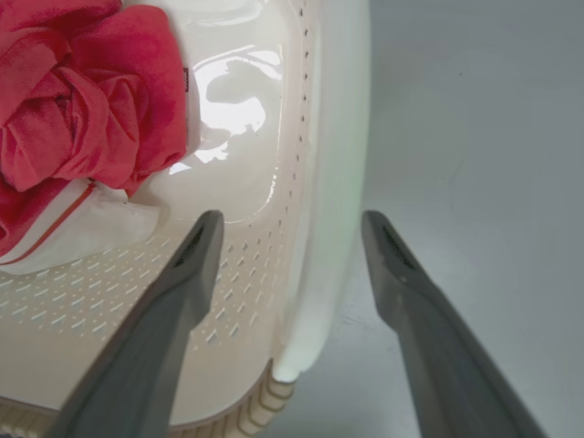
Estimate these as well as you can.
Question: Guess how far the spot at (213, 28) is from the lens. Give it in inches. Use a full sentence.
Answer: The spot at (213, 28) appears at a camera distance of 10.0 inches.

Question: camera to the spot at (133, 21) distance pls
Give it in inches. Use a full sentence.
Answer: The distance between the lens and the spot at (133, 21) is 9.2 inches.

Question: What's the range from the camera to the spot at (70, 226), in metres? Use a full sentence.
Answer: The spot at (70, 226) lies at roughly 0.232 metres from the camera.

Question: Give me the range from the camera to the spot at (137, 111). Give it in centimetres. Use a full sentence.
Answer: The spot at (137, 111) lies at roughly 23.6 centimetres from the camera.

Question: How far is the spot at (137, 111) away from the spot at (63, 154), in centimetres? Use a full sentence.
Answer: The real-world distance between the spot at (137, 111) and the spot at (63, 154) is approximately 5.8 centimetres.

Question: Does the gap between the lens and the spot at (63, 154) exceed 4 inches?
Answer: yes

